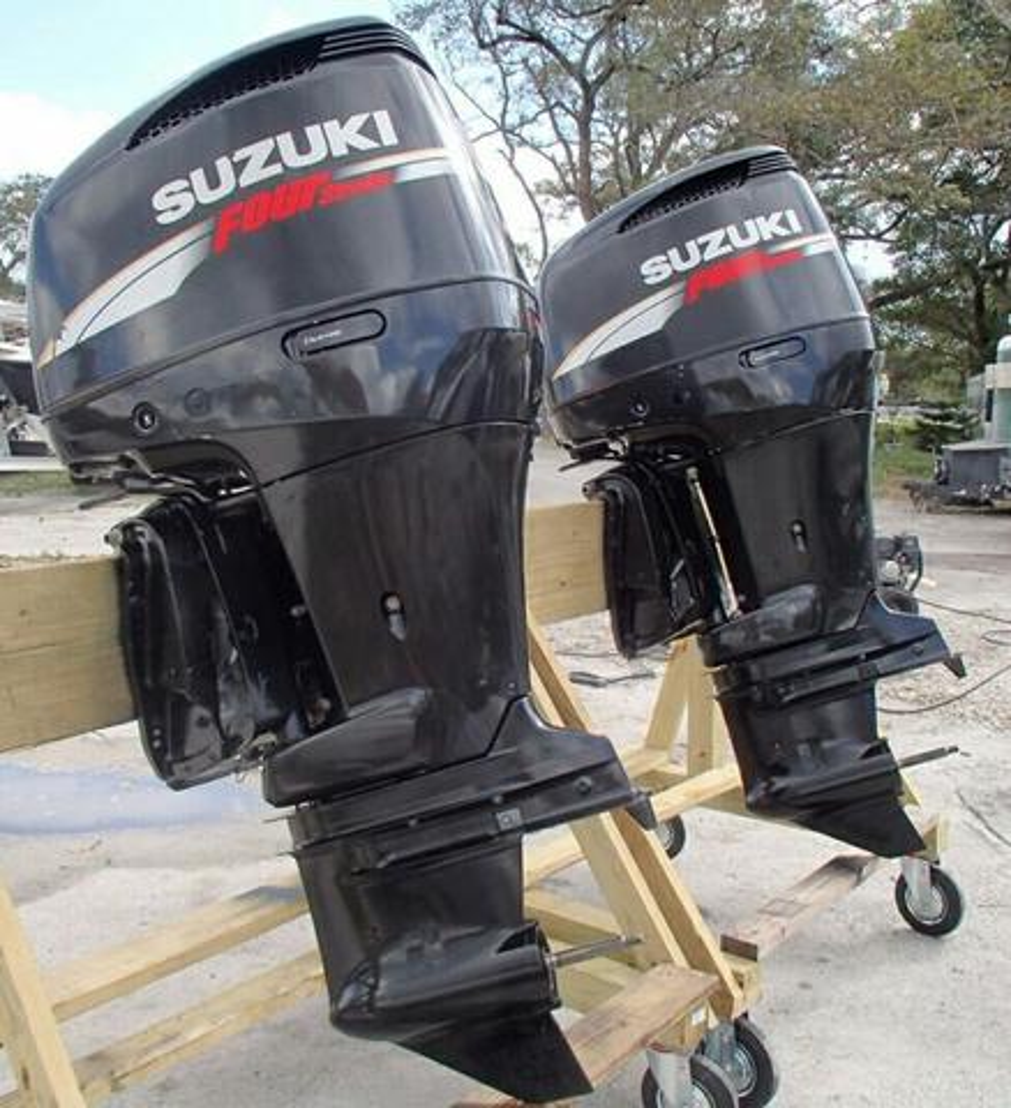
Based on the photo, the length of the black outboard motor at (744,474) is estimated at 1.42 metres.
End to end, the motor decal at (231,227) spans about 0.71 metres.
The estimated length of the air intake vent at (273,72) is 0.47 metres.
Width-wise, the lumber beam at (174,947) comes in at 0.09 metres.
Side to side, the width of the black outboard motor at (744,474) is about 0.57 metres.
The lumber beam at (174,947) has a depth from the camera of 3.77 metres.
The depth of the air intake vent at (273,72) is 2.91 metres.
